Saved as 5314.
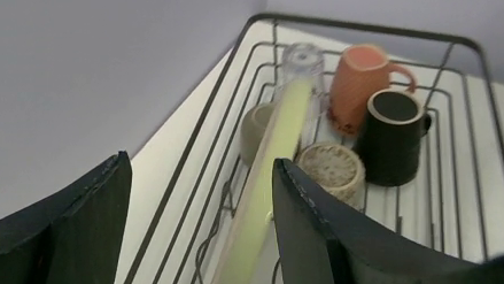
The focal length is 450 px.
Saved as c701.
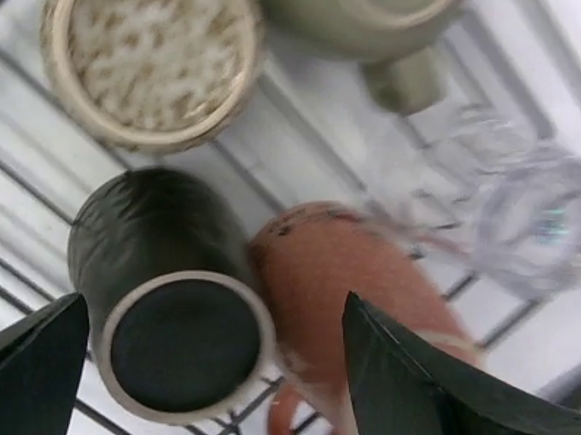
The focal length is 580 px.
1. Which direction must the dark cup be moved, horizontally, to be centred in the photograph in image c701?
Right
